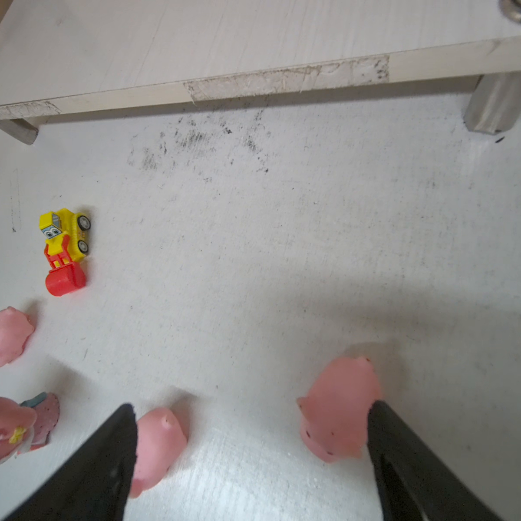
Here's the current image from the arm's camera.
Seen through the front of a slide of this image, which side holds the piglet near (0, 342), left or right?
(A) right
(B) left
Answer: (B)
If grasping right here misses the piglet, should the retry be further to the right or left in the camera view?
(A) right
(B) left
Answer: (B)
